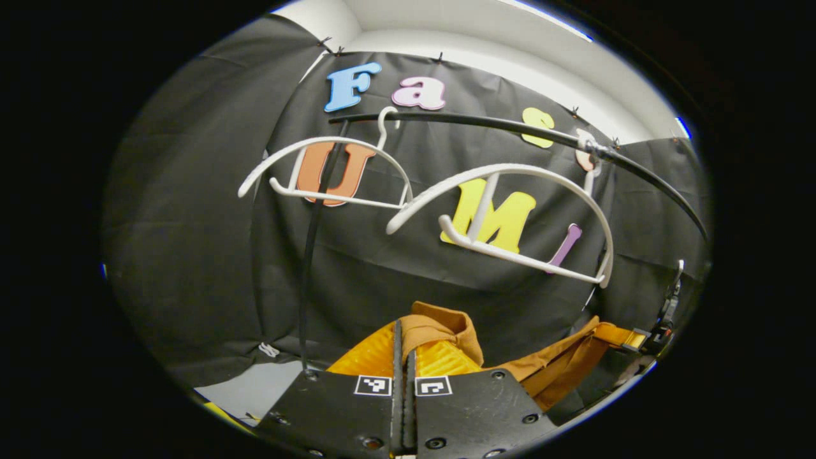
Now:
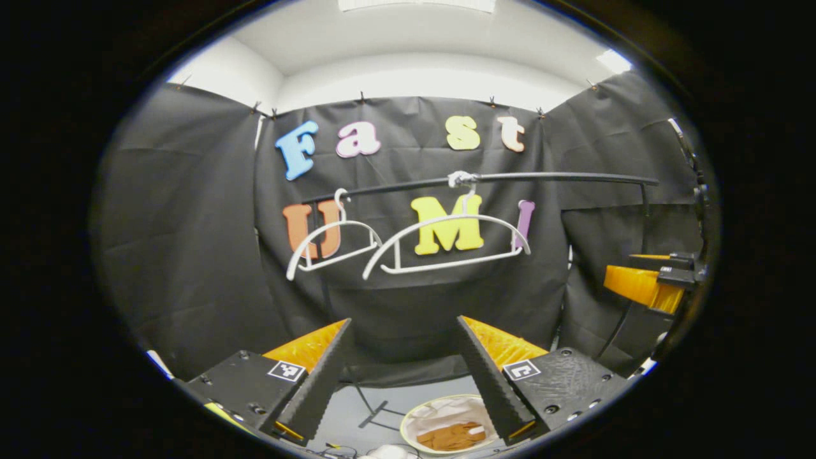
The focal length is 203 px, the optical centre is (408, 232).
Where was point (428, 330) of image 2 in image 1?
hidden
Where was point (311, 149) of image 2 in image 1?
[364, 87]
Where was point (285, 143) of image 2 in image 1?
[338, 77]
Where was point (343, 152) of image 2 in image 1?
[399, 100]
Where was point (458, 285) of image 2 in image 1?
[469, 291]
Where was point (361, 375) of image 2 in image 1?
[316, 354]
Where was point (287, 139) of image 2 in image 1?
[342, 74]
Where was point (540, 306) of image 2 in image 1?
[537, 341]
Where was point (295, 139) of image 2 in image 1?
[351, 75]
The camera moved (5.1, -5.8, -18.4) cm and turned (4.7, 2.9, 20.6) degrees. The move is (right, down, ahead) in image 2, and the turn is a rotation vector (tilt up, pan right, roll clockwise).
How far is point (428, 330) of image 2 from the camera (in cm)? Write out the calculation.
In image 1: hidden, so can't triangulate
Depth by eye ≈ 90.2 cm
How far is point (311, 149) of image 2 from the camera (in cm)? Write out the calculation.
In image 1: (364, 87)
Lens distortion: too large to triangulate
Depth by eye ≈ 86.6 cm
